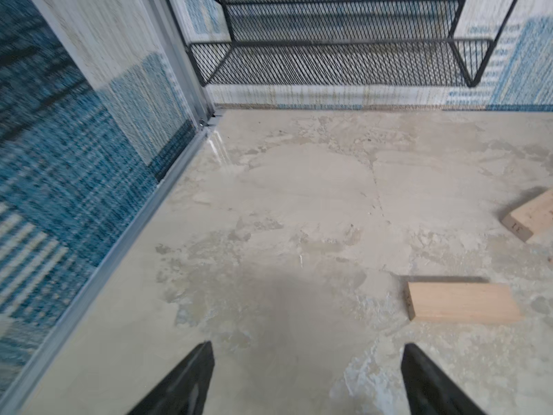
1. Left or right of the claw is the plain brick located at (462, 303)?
Right
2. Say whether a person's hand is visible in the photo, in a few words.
No, no hand is visible.
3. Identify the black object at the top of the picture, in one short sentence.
It is a black wire mesh basket or rack.
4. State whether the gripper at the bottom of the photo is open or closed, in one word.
Open
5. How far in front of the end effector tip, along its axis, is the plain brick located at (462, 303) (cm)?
6.1 cm
